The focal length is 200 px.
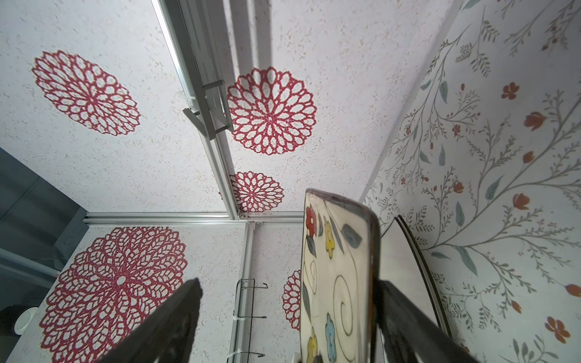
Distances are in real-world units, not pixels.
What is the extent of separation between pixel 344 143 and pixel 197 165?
0.399m

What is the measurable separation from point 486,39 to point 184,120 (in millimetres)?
516

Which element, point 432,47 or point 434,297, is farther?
point 432,47

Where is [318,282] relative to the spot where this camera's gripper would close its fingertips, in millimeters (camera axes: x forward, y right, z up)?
(126, 33, -56)

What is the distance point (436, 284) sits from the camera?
1.040 feet

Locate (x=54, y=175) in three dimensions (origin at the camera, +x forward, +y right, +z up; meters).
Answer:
(0.578, -0.665, 0.002)

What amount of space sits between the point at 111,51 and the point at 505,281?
2.098 feet

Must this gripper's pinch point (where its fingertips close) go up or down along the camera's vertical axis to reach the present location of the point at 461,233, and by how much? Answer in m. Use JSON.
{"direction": "down", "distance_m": 0.021}

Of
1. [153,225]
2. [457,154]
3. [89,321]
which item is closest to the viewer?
[457,154]

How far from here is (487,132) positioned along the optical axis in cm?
23.8

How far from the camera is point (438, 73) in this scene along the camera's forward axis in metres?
0.314

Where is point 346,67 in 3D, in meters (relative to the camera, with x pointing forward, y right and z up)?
(0.385, 0.110, 0.194)

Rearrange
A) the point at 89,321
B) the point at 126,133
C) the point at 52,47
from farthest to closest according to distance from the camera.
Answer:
1. the point at 89,321
2. the point at 126,133
3. the point at 52,47

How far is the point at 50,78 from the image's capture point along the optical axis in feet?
1.255

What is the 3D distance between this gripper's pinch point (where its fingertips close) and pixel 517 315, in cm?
27.4

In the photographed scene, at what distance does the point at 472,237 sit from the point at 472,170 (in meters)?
0.080

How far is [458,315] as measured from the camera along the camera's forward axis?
0.278m

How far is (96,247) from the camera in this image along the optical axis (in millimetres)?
679

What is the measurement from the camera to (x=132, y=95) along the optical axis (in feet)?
1.349

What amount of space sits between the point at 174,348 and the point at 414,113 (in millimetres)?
435

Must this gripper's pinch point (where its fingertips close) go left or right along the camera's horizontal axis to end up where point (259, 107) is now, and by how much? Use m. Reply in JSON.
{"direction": "left", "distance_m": 0.062}

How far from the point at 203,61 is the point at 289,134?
0.262m

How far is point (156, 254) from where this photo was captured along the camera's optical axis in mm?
668

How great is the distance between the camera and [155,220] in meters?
0.726

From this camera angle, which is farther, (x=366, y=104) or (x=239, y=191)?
(x=239, y=191)

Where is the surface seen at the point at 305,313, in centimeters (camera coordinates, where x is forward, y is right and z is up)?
(27.5, 2.3, -17.3)

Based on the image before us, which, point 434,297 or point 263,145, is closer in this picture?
point 434,297
